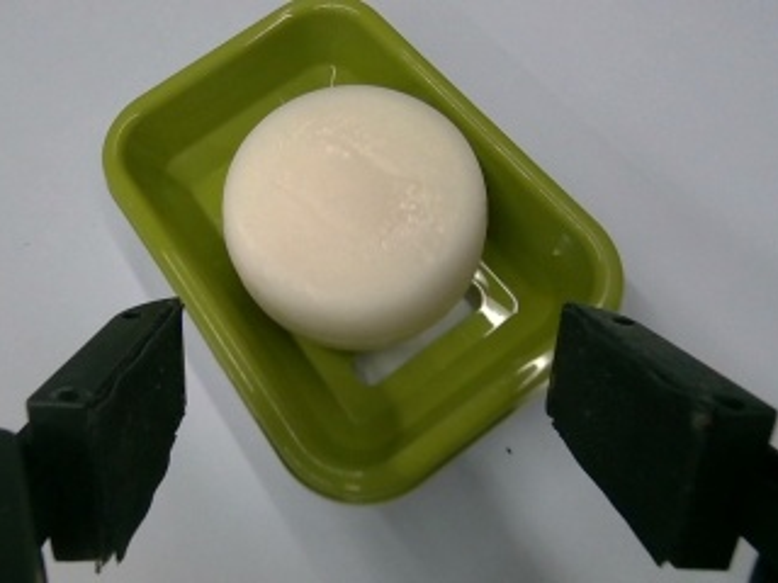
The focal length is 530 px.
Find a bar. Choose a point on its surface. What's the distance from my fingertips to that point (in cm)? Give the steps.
Where the fingertips would meet: at (356, 331), depth: about 11.2 cm
Bar: at (353, 212), depth: about 12.1 cm
Ahead = object depth - fingertip depth = 12.1 - 11.2 = 0.9 cm
Right of the fingertips: about 0.0 cm
Down from the fingertips: about -2.7 cm
Total distance = sqrt(ahead^2 + right^2 + down^2) = sqrt(0.9^2 + 0.0^2 + (-2.7)^2) = 2.8 cm
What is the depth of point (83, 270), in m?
0.179
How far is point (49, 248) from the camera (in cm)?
18.3
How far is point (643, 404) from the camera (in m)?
0.074
